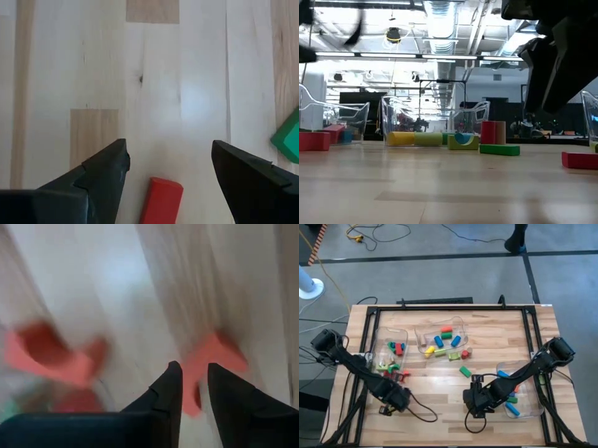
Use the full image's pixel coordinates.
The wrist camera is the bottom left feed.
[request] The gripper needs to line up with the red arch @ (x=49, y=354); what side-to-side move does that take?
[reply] left by 11 centimetres
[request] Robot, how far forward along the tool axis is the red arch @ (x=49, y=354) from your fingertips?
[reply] 5 centimetres
